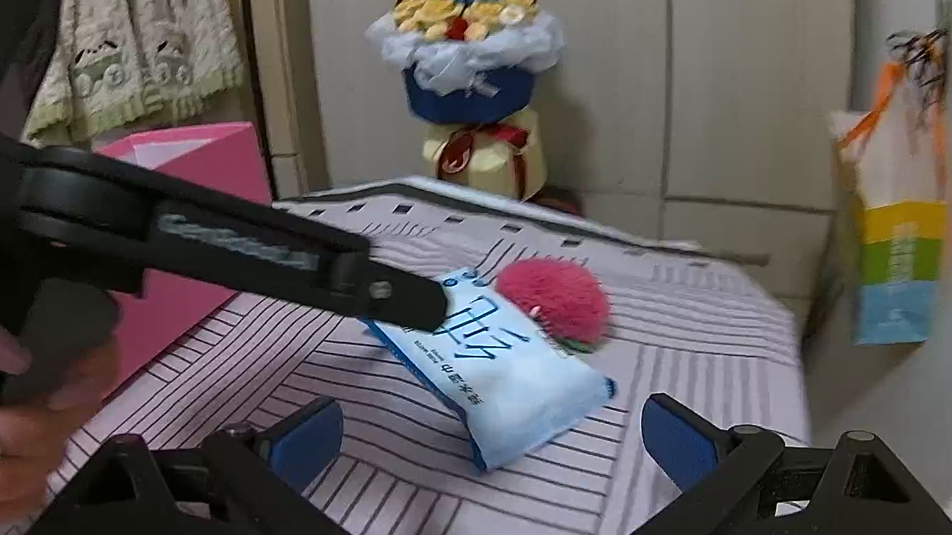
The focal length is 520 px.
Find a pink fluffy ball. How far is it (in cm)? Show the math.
Position in the image: (565, 290)
Edges: (519, 261), (602, 330)
Span in the image = √((602 - 519)² + (330 - 261)²) = 108 px
Actual span ≈ 6.2 cm
Distance = focal length · actual span / span in the image = 520 · 6.2 / 108 = 29.9 cm
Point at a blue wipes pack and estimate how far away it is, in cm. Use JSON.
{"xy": [492, 366], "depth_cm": 24.1}
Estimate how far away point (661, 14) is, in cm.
77.5
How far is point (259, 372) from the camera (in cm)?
27.6
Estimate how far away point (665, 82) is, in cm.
83.3
